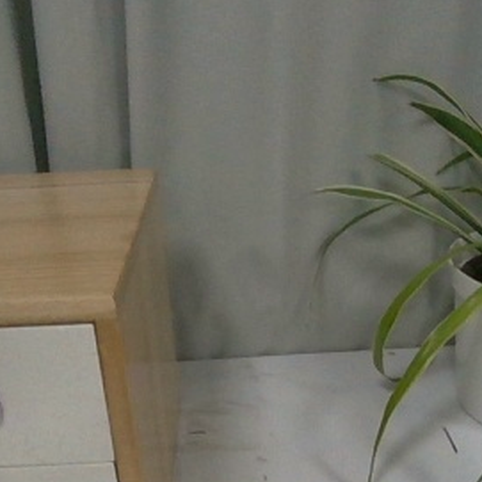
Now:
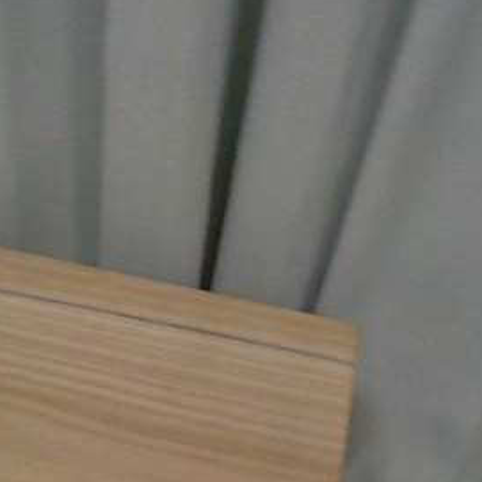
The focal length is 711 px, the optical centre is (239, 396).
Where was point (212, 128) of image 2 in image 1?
[12, 54]
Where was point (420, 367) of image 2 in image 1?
[223, 210]
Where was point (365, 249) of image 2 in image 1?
[150, 122]
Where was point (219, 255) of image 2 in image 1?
[48, 157]
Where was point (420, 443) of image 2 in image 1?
[247, 278]
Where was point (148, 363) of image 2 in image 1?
[0, 202]
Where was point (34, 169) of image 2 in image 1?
out of view
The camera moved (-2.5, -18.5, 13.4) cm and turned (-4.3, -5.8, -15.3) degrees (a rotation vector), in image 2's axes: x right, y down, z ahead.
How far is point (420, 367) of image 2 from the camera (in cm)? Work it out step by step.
Same point in image 1: (223, 210)
Lens distortion: small
With the camera's turn undone = (223, 210) rotated by (4.3, 5.8, 15.3) degrees = (353, 163)
Parallax in y = 163 - 367 = -204 px
Pixels from centre = 163 - 396 = -233 px
Depth = (focal length × move down - pixels from centre × move ahead) / parallax = (711 × (-18.5) - (-233) × 13.4) / (-204) = (-13153.5 - (-3122.2)) / (-204) = -10031.3 / (-204) = 49.2 cm
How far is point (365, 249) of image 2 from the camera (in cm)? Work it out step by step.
Same point in image 1: (150, 122)
Lens distortion: small
With the camera's turn undone = (150, 122) rotated by (4.3, 5.8, 15.3) degrees = (305, 55)
Parallax in y = 55 - 249 = -194 px
Pixels from centre = 55 - 396 = -341 px
Depth = (focal length × move down - pixels from centre × move ahead) / parallax = (711 × (-18.5) - (-341) × 13.4) / (-194) = (-13153.5 - (-4569.4)) / (-194) = -8584.1 / (-194) = 44.2 cm
